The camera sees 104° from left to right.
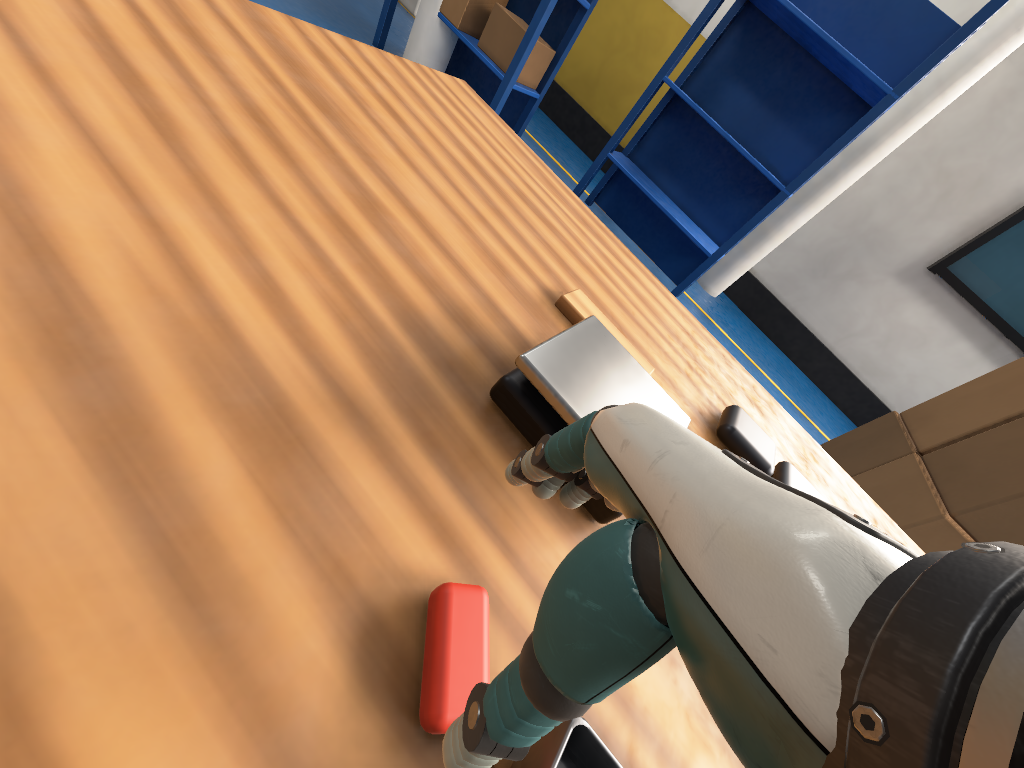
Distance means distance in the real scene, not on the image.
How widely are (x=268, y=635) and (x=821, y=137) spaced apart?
375.0cm

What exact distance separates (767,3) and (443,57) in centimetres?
207.8

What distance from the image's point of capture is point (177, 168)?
0.955 ft

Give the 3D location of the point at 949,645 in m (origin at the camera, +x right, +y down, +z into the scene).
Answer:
(0.050, 0.030, 0.046)

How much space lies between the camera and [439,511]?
0.809 feet

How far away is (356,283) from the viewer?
1.057 ft

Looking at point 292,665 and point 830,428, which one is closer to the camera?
point 292,665

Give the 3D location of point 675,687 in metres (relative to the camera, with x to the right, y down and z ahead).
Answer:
(0.108, 0.201, 0.265)

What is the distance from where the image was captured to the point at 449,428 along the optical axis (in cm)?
28.8

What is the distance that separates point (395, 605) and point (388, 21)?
12.852 ft

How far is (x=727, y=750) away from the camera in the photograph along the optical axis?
10.19 inches

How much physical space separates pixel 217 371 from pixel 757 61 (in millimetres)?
3784

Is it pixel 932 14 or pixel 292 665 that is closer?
pixel 292 665

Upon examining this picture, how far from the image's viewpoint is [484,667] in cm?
18.9

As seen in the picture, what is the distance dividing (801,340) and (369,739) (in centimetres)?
521.4

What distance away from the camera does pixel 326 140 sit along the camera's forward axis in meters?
0.42

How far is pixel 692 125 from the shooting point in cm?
303.0

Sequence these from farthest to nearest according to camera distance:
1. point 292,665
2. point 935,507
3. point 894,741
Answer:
point 935,507, point 292,665, point 894,741

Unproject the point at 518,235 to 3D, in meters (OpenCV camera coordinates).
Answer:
(0.009, -0.202, 0.543)

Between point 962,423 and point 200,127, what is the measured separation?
3.12 metres

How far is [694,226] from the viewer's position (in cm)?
315.0

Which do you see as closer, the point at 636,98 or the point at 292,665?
the point at 292,665

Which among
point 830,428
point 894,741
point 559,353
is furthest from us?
point 830,428
